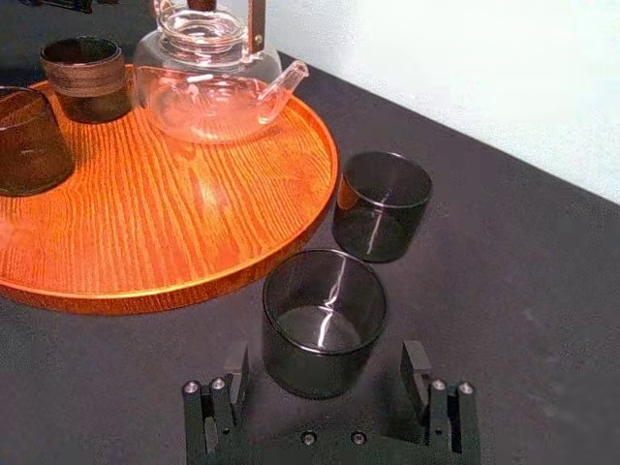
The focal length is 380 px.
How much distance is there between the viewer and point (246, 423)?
0.20 meters

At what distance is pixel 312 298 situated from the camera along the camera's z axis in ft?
0.82

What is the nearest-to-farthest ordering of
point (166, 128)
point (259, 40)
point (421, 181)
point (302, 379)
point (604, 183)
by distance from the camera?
point (302, 379)
point (421, 181)
point (259, 40)
point (166, 128)
point (604, 183)

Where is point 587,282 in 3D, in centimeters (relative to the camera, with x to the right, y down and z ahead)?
(21.7, 3.5, 29.7)

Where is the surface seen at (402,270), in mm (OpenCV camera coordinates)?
(68, 24, 288)

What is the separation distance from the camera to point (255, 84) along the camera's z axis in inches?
13.26

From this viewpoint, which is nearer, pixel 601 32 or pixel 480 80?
pixel 601 32

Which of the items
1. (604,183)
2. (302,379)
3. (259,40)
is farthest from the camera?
(604,183)

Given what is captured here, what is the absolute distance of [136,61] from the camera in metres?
0.35

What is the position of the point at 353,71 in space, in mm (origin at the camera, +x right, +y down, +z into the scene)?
(54, -222, 504)

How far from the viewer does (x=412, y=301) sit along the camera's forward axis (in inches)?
10.57

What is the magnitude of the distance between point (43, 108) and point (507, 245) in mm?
382

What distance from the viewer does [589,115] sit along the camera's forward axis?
0.36m

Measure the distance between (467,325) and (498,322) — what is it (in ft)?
0.08

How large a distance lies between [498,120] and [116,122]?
405 millimetres

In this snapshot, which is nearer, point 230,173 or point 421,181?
point 421,181

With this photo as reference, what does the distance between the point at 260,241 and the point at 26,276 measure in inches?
6.11

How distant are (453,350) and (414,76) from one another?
0.34 metres

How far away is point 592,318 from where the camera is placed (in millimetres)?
274

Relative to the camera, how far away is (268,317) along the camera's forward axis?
189mm

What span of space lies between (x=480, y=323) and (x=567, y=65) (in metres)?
0.27

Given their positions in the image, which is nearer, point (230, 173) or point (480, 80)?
point (230, 173)

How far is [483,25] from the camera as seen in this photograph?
0.38m
